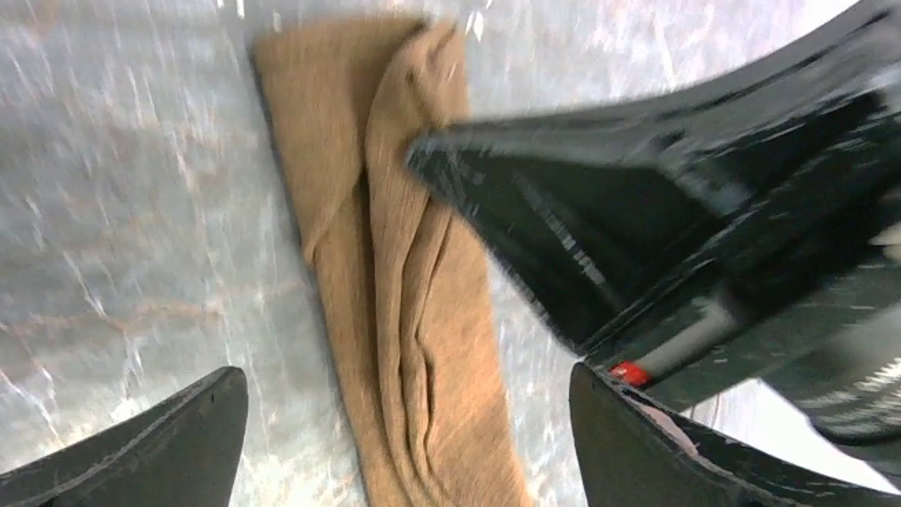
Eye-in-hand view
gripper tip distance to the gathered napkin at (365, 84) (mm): 103
